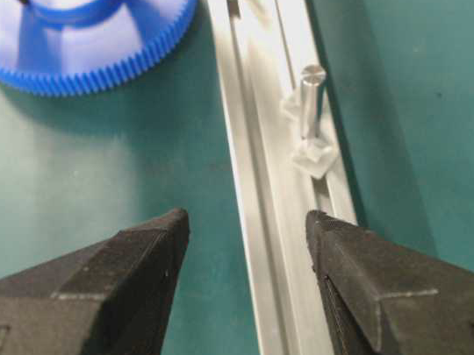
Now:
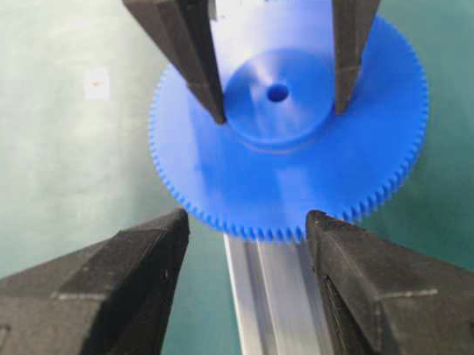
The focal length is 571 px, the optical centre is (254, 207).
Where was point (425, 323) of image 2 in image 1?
on the gripper
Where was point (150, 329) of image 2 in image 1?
on the gripper
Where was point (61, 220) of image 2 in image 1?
[55, 180]
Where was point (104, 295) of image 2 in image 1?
on the gripper
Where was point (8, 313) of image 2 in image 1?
on the gripper
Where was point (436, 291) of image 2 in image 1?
on the gripper
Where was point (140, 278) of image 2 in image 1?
on the gripper
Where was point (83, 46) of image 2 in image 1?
out of view
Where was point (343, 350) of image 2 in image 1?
on the gripper
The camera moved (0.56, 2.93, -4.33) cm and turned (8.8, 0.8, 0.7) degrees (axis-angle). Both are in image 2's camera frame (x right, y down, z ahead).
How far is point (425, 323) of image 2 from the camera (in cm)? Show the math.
Same point in image 1: it moves with the camera, so can't triangulate
Depth ≈ 8.2 cm
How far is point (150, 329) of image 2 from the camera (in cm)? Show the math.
Same point in image 1: it moves with the camera, so can't triangulate
Depth ≈ 12.4 cm
